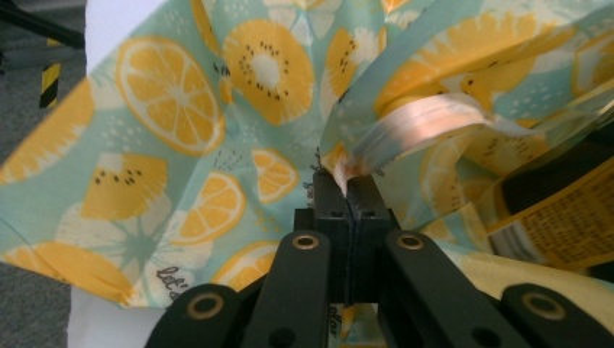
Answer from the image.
Query: At what distance from the camera does the point at column 19, row 68 appear in millimeters? A rough figure will do. Write numbers in words.
Result: One thousand eighteen millimetres
Query: does the point at column 119, row 26 exceed 100 millimetres in distance from the camera
Return a boolean.
Result: True
Query: Who is nearer to the camera, the point at column 77, row 58 or the point at column 131, row 326?
Result: The point at column 131, row 326
Query: Which object lies further away from the lens, the point at column 51, row 197 or the point at column 398, row 325?
Result: The point at column 51, row 197
Query: The point at column 354, row 31 is how far from the camera in millimeters? A rough figure will do. Write numbers in words.
Result: One hundred forty millimetres
Query: How much is the distance from the point at column 398, row 325 to the point at column 354, row 31 in millimeters? A rough figure will do. Write numbers in words.
Result: One hundred twenty millimetres
